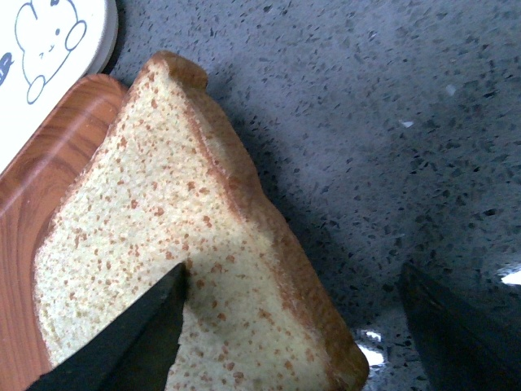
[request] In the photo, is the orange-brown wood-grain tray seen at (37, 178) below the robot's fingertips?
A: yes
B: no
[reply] B
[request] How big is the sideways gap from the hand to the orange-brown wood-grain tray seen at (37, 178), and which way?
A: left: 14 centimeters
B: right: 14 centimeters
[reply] A
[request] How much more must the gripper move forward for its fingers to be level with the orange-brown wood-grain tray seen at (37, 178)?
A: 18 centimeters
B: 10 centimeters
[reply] B
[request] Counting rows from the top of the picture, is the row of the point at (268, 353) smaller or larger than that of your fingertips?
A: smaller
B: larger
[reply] B
